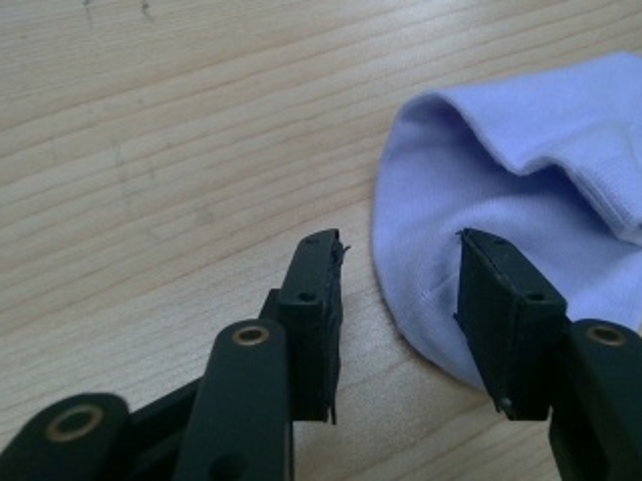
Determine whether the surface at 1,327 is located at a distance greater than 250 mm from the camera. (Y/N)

N

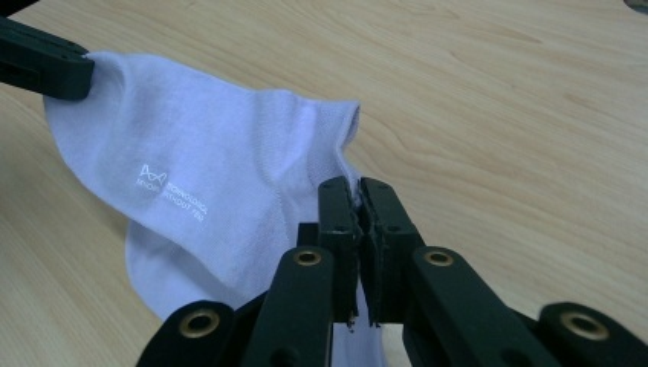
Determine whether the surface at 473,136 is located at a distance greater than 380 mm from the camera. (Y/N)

N

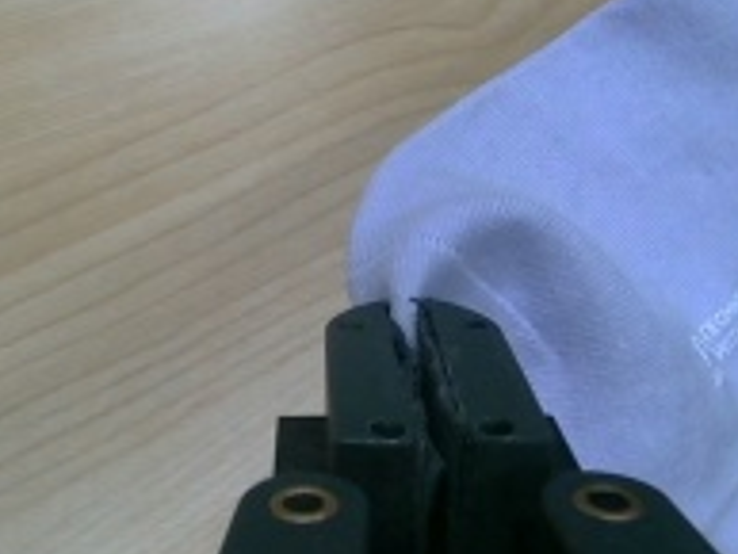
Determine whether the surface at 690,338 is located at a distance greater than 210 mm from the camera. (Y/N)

N

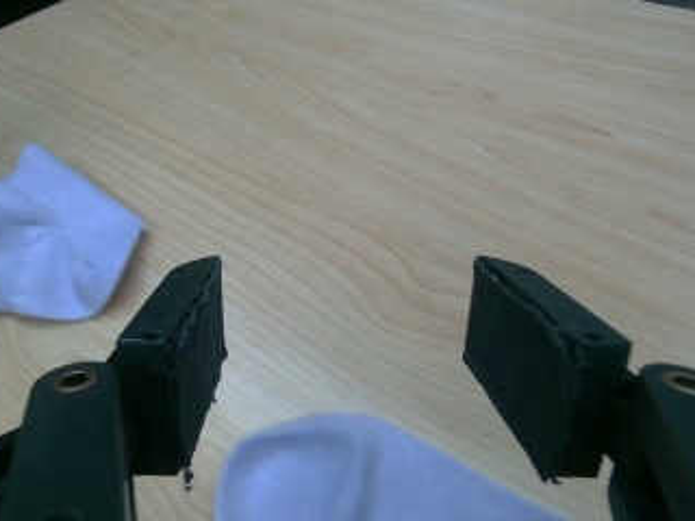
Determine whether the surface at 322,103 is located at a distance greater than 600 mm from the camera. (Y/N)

N

